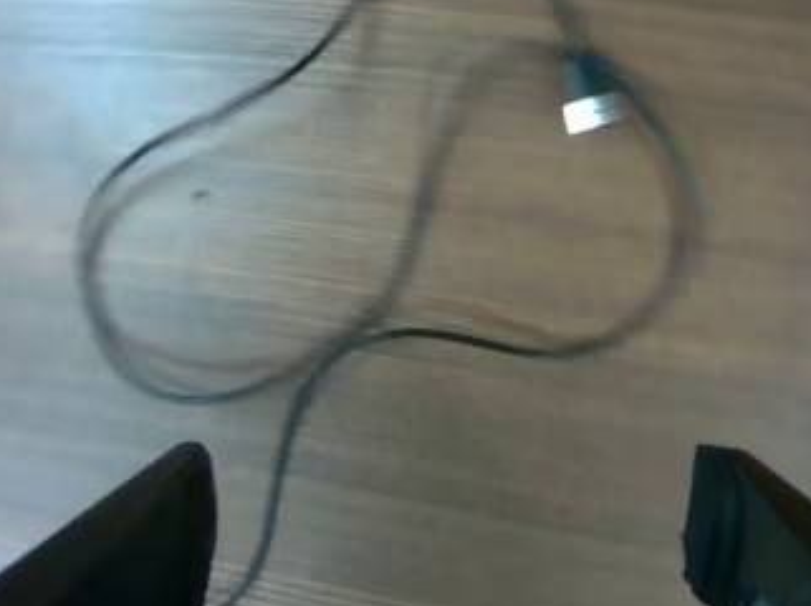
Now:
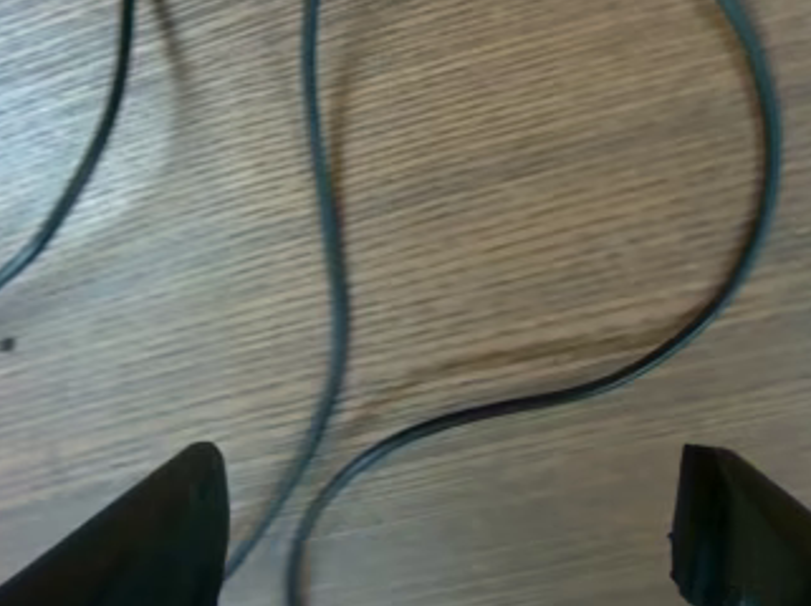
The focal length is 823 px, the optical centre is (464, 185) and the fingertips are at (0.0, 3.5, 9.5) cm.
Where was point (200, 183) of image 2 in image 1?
[348, 151]
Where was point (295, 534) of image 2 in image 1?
[313, 375]
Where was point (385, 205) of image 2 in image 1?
[445, 207]
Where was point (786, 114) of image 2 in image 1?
[684, 252]
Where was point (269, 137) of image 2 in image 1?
[399, 144]
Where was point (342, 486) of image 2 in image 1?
[350, 353]
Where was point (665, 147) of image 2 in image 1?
[611, 241]
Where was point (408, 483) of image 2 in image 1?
[389, 368]
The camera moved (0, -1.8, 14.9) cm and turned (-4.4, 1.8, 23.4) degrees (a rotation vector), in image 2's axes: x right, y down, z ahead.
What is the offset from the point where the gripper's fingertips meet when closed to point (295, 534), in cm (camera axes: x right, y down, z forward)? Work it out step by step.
Match in image 1: (313, 375)
Lens distortion: small
Without the rotation = (313, 375) rotated by (4.4, -1.8, -23.4) degrees = (364, 361)
Shift in y = 361 - 534 = -173 px
Pixels from centre = 361 - 185 = 176 px
Depth = (focal length * move down - pixels from centre * move ahead) / shift = (823 * (-1.8) - 176 * 14.9) / (-173) = (-1481.4 - 2622.4) / (-173) = -4103.8 / (-173) = 23.7 cm
Right of the camera = (x - centre x) * depth / focal length = (295 - 464) * 23.7 / 823 = -4.9 cm
Down from the camera = (y - centre y) * depth / focal length = (534 - 185) * 23.7 / 823 = 10.1 cm
From the fingertips = (right, down, depth) - fingertips = (-4.9, 10.1, 23.7) - (0.0, 3.5, 9.5) = (-4.9, 6.6, 14.2) cm
Between the fingers? no
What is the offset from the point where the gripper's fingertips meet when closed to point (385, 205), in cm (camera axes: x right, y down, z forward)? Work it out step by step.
Match in image 1: (445, 207)
Lens distortion: small
Without the rotation = (445, 207) rotated by (4.4, -1.8, -23.4) degrees = (417, 156)
Shift in y = 156 - 205 = -49 px
Pixels from centre = 156 - 185 = -29 px
Depth = (focal length * move down - pixels from centre * move ahead) / shift = (823 * (-1.8) - (-29) * 14.9) / (-49) = (-1481.4 - (-432.1)) / (-49) = -1049.3 / (-49) = 21.4 cm
Right of the camera = (x - centre x) * depth / focal length = (385 - 464) * 21.4 / 823 = -2.1 cm
Down from the camera = (y - centre y) * depth / focal length = (205 - 185) * 21.4 / 823 = 0.5 cm
From the fingertips = (right, down, depth) - fingertips = (-2.1, 0.5, 21.4) - (0.0, 3.5, 9.5) = (-2.1, -3.0, 11.9) cm
Between the fingers? no
